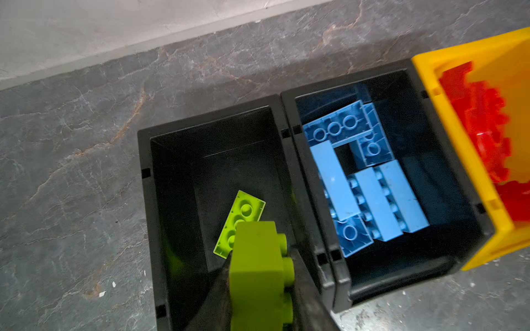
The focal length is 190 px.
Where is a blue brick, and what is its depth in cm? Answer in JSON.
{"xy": [343, 125], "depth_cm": 19.1}
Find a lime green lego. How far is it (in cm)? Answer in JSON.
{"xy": [262, 270], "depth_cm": 6.6}
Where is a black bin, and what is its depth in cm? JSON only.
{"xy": [225, 151], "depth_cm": 22.3}
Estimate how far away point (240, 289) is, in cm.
6.6
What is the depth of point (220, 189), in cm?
21.5
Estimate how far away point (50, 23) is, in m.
0.230
